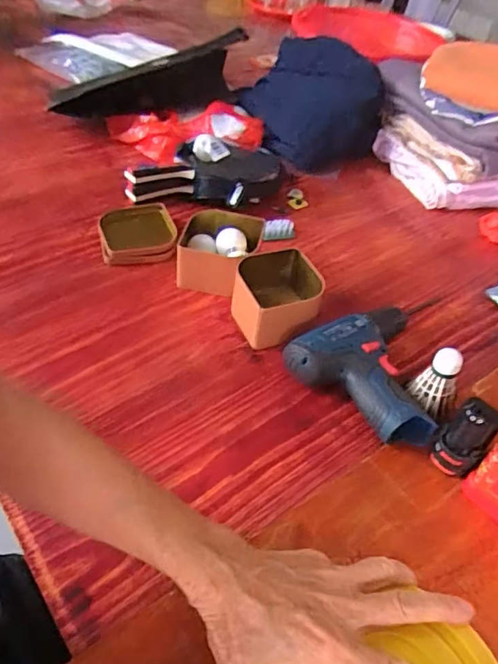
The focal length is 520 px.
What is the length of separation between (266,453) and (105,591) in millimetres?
191

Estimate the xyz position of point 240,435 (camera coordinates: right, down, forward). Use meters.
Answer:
(-0.009, 0.106, 0.520)

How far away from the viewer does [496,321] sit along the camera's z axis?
0.700 metres

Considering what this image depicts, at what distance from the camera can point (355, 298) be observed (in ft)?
2.320

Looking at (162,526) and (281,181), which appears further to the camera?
(281,181)

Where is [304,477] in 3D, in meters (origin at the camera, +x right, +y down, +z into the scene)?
(0.053, 0.140, 0.490)

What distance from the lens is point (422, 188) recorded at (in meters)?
0.915

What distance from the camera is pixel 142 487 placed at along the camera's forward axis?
316 millimetres

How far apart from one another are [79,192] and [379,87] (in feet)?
1.869

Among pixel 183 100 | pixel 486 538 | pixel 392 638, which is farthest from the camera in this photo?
pixel 183 100

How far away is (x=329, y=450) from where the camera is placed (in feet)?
1.686

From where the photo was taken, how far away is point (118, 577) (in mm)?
407

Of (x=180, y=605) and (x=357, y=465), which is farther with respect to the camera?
(x=357, y=465)

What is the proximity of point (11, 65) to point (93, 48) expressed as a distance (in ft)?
0.660

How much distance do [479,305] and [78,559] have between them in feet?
1.958

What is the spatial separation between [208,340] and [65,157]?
0.478 meters

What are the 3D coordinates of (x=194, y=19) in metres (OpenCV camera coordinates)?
(-0.179, -1.023, 1.776)

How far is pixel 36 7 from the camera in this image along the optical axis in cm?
143.0

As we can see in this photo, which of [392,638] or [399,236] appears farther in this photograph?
[399,236]

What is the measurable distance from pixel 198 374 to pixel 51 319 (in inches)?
7.70

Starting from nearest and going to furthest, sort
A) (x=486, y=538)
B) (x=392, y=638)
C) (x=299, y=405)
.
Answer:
(x=392, y=638) < (x=486, y=538) < (x=299, y=405)

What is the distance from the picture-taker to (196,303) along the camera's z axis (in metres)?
0.660

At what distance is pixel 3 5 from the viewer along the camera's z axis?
1.465m
